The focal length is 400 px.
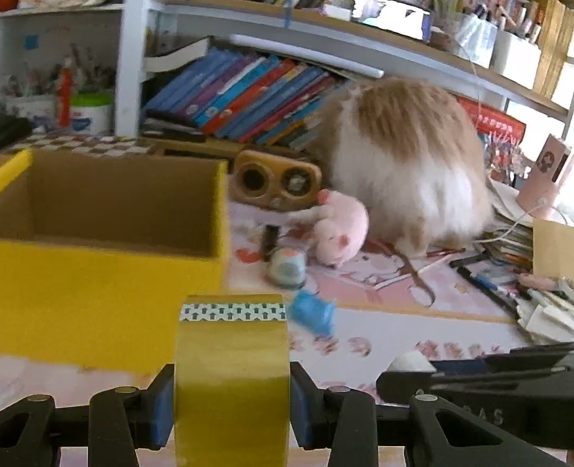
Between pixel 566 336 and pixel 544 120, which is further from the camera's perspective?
pixel 544 120

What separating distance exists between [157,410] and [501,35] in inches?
33.77

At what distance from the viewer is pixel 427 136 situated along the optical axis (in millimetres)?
517

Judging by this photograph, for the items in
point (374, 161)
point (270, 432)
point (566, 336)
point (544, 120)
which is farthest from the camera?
point (544, 120)

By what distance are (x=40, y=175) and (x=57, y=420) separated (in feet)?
1.358

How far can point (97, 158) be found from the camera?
406mm

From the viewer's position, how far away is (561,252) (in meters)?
0.598

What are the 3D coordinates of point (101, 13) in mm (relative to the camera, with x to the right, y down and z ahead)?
(-439, -568, 817)

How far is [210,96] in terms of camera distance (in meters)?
0.758

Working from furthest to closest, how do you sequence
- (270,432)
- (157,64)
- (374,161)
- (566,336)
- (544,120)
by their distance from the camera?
1. (544,120)
2. (157,64)
3. (374,161)
4. (566,336)
5. (270,432)

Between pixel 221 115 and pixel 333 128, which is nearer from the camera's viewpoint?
pixel 333 128

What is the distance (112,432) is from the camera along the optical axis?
0.227ft

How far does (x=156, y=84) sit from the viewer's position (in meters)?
0.750

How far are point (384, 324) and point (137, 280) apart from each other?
11.27 inches

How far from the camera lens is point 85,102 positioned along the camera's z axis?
726 millimetres

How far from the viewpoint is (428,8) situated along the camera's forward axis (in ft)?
2.261

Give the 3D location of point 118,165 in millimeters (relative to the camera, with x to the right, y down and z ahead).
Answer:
(-186, -79, 414)

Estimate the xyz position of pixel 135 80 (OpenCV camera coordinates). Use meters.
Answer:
(-0.264, -0.284, 0.653)

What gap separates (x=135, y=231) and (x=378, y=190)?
0.343 m

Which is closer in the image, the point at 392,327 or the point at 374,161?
the point at 392,327

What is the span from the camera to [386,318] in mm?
445

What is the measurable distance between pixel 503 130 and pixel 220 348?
943mm

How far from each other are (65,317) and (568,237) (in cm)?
76.9
